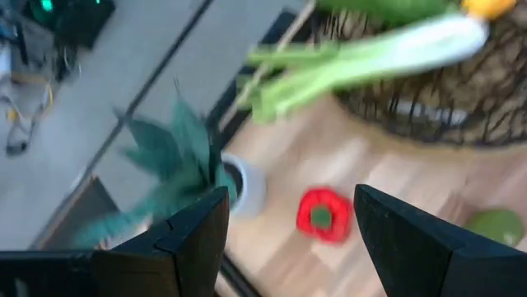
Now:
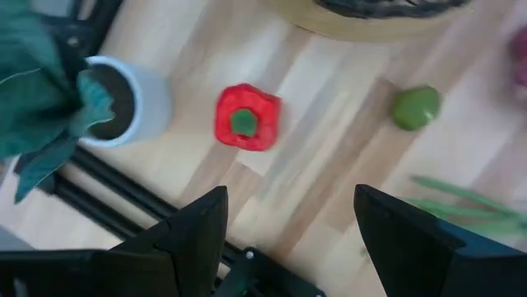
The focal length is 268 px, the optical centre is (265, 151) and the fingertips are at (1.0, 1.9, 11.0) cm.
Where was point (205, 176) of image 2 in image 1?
[281, 260]
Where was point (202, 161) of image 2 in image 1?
[280, 245]
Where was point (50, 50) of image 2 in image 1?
[205, 149]
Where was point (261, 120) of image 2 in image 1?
[335, 218]
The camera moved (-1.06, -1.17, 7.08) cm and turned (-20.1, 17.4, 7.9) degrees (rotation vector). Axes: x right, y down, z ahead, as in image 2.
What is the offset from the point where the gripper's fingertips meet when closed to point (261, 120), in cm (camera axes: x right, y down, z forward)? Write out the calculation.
Match in image 1: (335, 218)
Lens distortion: small
With the camera's turn undone = (335, 218) rotated by (20.1, -17.4, -7.9) degrees = (253, 117)
Shift in x = 253 - 261 = -8 px, too small to triangulate
Depth by eye ≈ 26.6 cm
Right of the camera = (x - centre x) · depth / focal length = (261 - 265) · 26.6 / 268 = -0.4 cm
Down from the camera = (y - centre y) · depth / focal length = (120 - 151) · 26.6 / 268 = -3.1 cm
From the fingertips = (right, down, depth) - fingertips = (-0.4, -3.1, 26.6) - (1.0, 1.9, 11.0) = (-1.4, -5.0, 15.6) cm
Would the fingertips close on that exact spot? no
